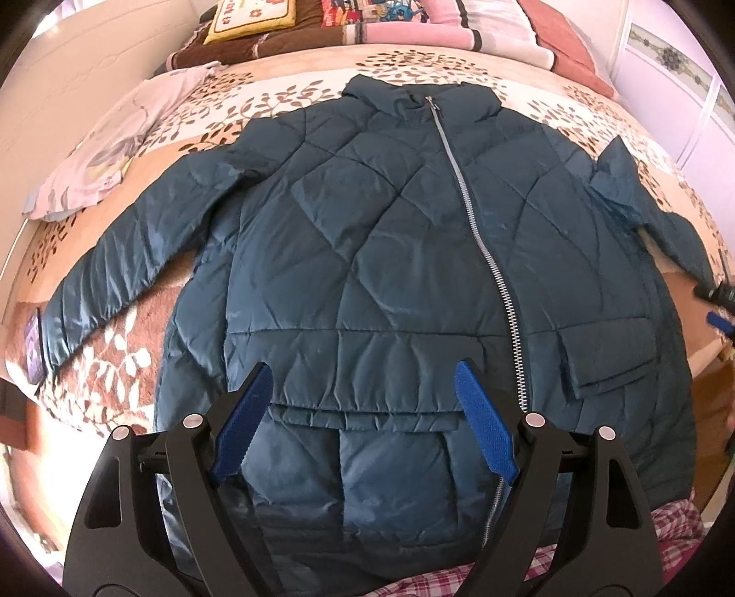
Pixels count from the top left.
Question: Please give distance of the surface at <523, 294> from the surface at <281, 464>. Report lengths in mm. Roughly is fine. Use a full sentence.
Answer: Between the surface at <523, 294> and the surface at <281, 464>, the distance is 204mm.

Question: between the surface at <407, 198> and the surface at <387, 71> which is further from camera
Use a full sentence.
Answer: Of the two, the surface at <407, 198> and the surface at <387, 71>, the farther is the surface at <387, 71>.

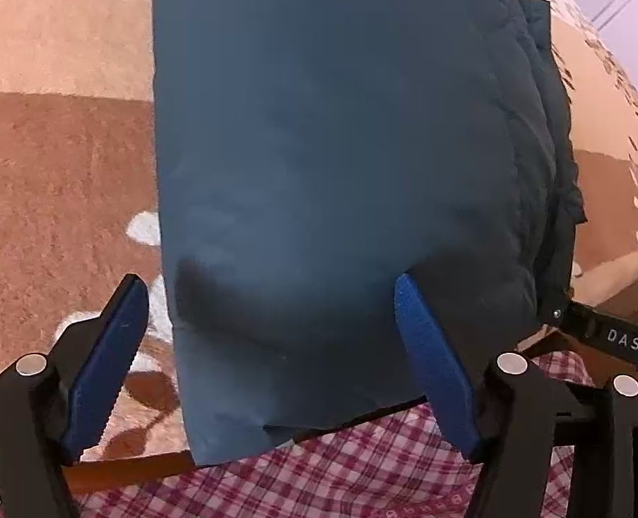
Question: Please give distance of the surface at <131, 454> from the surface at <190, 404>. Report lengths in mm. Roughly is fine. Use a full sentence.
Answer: Between the surface at <131, 454> and the surface at <190, 404>, the distance is 58mm.

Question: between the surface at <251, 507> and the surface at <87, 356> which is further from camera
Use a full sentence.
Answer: Of the two, the surface at <251, 507> and the surface at <87, 356>, the farther is the surface at <251, 507>.

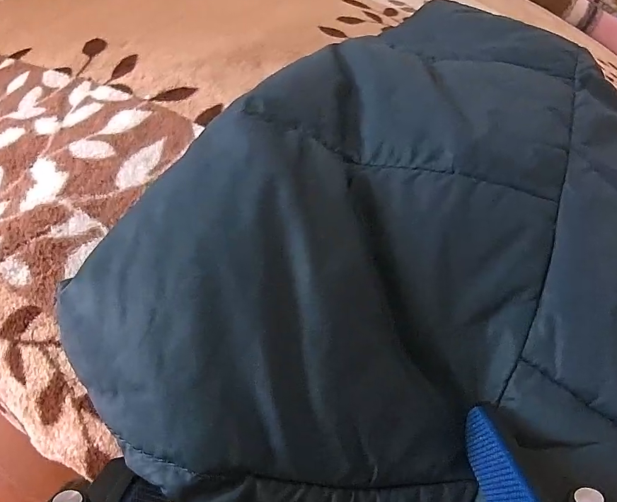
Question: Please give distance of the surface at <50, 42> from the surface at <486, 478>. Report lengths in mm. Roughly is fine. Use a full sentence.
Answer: Between the surface at <50, 42> and the surface at <486, 478>, the distance is 395mm.

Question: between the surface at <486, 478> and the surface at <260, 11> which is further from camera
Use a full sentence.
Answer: Of the two, the surface at <486, 478> and the surface at <260, 11>, the farther is the surface at <260, 11>.

